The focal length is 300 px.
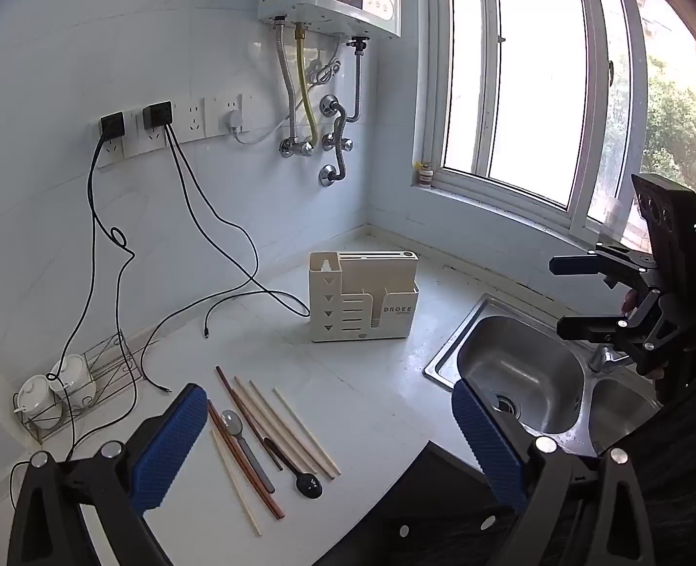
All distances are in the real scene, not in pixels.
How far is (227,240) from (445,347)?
1.784 feet

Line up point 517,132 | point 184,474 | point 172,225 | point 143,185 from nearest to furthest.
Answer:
point 184,474, point 143,185, point 172,225, point 517,132

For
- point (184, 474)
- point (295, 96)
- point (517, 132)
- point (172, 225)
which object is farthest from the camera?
point (517, 132)

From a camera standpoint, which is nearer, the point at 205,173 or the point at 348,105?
the point at 205,173

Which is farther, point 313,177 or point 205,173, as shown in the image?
point 313,177

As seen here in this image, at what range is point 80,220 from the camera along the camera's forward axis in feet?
1.211

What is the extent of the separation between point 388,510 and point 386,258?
0.452 meters

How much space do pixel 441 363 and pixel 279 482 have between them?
0.382 metres

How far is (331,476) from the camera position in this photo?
36.6 cm

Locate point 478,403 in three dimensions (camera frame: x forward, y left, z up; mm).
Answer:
(90, -45, -40)

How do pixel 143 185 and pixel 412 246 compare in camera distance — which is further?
pixel 412 246

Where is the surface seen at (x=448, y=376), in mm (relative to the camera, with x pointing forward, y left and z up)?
(549, -200, -181)

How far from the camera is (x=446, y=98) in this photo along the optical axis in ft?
2.511

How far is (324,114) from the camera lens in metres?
0.715

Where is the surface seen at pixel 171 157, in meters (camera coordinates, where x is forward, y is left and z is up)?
(0.472, 0.334, 0.250)

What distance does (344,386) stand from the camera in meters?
0.516

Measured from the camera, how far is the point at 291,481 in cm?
35.7

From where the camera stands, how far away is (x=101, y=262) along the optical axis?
0.432 metres

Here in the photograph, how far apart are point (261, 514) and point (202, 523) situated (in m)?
0.089

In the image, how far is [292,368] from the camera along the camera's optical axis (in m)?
0.544

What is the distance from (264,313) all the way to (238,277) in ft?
0.422

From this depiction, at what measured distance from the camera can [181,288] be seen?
0.607m

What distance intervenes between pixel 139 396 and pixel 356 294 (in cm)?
47.0
